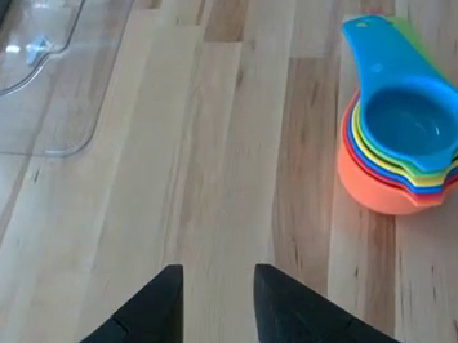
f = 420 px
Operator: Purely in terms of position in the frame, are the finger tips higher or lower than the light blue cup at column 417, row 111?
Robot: In the frame, the finger tips appear lower than the light blue cup at column 417, row 111.
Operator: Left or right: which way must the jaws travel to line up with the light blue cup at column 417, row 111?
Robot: The answer is right.
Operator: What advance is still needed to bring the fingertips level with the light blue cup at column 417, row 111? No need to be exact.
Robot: Around 18 cm forward.
